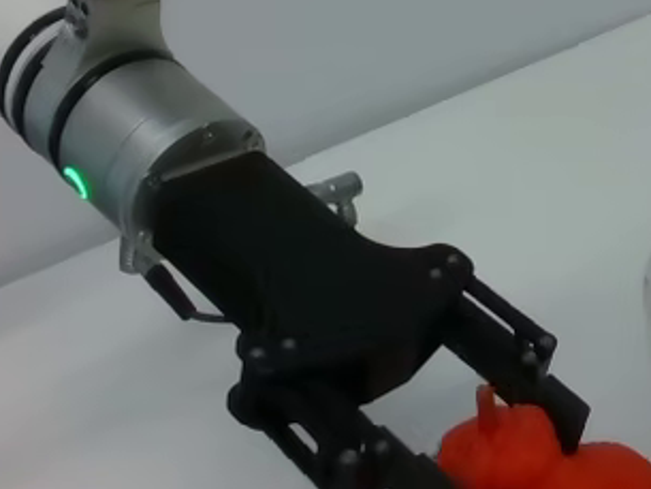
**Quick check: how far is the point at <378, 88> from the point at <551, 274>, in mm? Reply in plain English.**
Measured in 3D, the distance from the point at <378, 88> to the point at <551, 274> is 311 mm.

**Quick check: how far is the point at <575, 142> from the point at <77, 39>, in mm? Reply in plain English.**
Measured in 3D, the distance from the point at <575, 142> to the point at <77, 39> is 364 mm.

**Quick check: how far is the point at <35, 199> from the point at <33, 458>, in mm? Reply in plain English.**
Measured in 3D, the distance from the point at <35, 199> to the point at <33, 458> is 268 mm.

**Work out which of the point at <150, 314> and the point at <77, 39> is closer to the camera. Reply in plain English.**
Between the point at <150, 314> and the point at <77, 39>, the lens is nearest to the point at <77, 39>.

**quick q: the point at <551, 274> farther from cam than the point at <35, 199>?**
No

